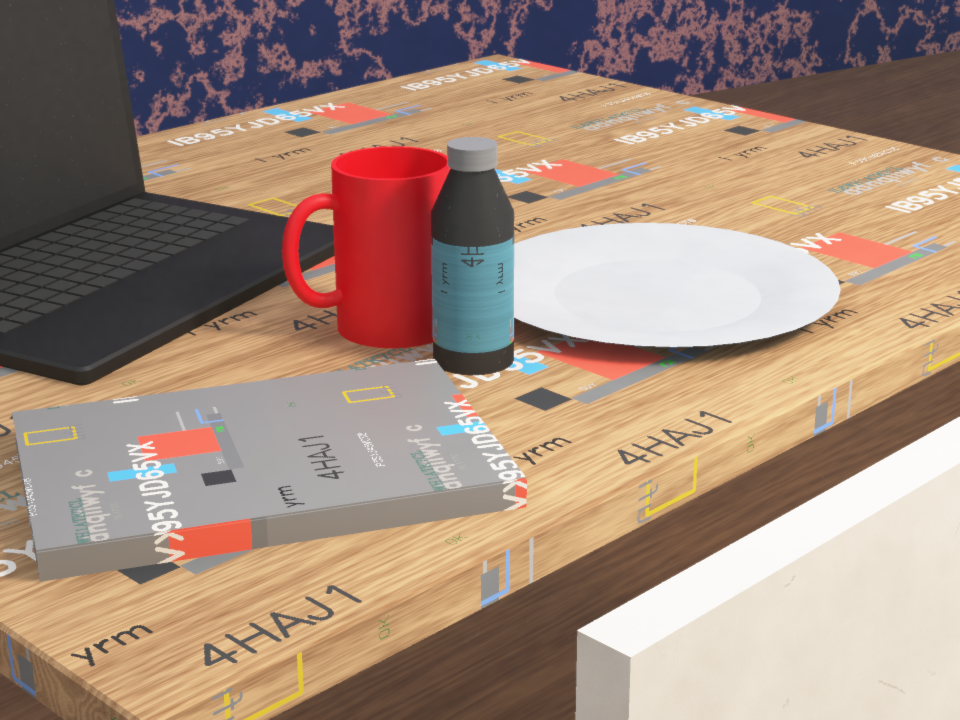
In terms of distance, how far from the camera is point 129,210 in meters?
1.34

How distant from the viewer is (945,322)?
115.0 centimetres

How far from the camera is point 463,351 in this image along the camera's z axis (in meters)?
1.07

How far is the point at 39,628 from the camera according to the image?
0.80 metres

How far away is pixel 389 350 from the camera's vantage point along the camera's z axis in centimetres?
110.9

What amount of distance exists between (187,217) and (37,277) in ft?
0.51

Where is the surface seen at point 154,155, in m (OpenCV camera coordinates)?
(-0.285, -0.179, 1.526)

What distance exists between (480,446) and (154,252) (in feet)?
1.33

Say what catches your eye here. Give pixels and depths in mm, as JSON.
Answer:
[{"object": "laptop", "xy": [96, 216], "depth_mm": 1325}, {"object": "mug", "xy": [376, 244], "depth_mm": 1086}]

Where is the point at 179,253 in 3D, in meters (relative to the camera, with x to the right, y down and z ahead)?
(-0.215, -0.076, 1.248)

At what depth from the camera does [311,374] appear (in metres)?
1.03

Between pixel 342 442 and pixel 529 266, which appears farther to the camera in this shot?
pixel 529 266

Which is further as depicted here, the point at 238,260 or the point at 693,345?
the point at 238,260

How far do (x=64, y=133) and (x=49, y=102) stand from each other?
27mm

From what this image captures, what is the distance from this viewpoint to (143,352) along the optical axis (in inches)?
43.24

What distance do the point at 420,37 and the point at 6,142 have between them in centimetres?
295.0

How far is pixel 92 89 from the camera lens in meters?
1.32
